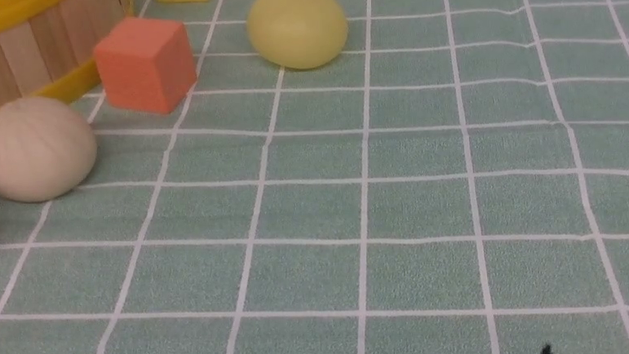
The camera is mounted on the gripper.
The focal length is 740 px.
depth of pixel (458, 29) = 42 cm
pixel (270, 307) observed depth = 29 cm
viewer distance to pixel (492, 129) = 35 cm
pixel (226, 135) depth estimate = 39 cm
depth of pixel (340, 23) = 41 cm
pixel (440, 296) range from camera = 28 cm
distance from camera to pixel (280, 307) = 29 cm
